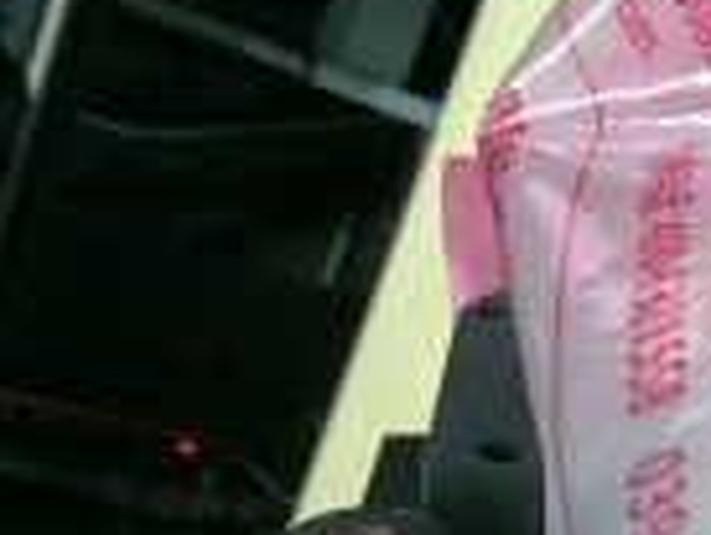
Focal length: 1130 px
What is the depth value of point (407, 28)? 1.69m
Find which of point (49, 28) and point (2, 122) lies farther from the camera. point (2, 122)
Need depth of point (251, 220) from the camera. 2.06m
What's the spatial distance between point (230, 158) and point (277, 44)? 0.34m
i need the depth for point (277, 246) 2.14m
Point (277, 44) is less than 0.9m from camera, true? nope
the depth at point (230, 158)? 1.94m
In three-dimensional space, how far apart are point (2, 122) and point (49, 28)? 0.41m
